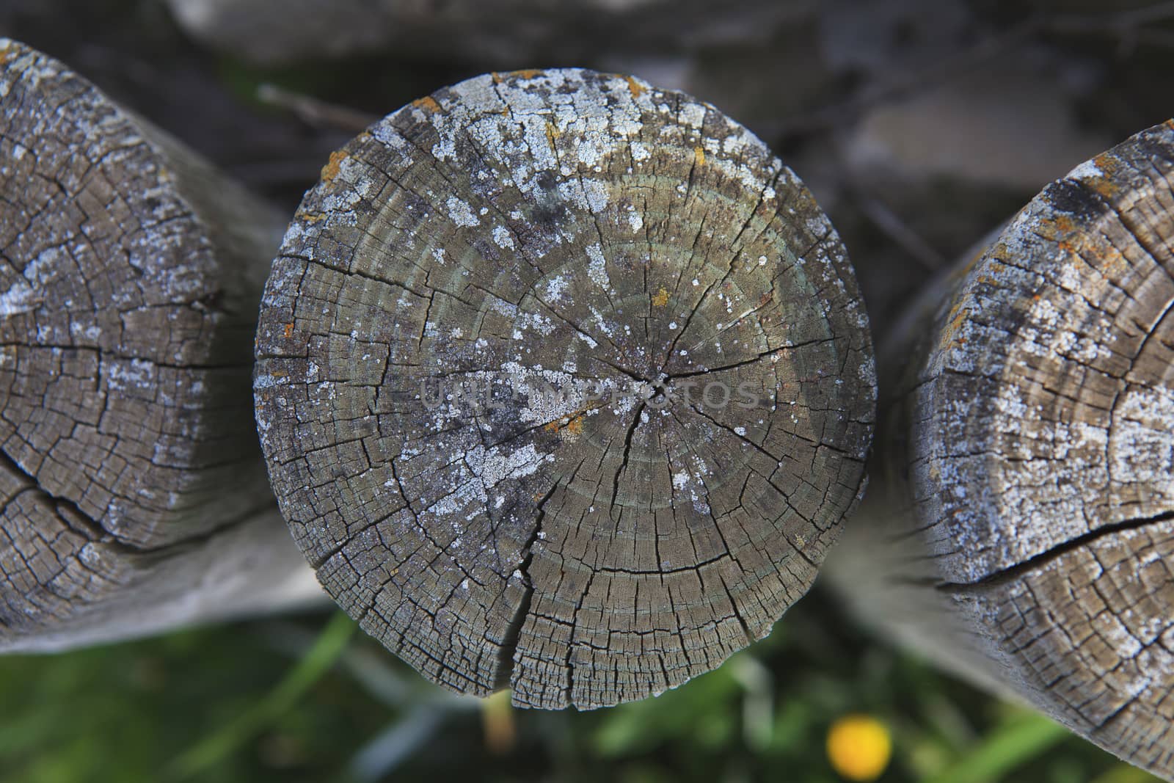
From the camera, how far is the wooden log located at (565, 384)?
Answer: 19.3 cm
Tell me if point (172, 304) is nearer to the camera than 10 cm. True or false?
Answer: false
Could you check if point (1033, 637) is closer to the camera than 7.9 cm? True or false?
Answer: false
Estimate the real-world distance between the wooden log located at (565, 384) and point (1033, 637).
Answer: 9.6 cm
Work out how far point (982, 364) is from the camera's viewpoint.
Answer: 18.6 cm
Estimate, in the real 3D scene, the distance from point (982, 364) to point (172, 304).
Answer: 15.7 cm
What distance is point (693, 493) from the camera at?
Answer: 19.5 cm
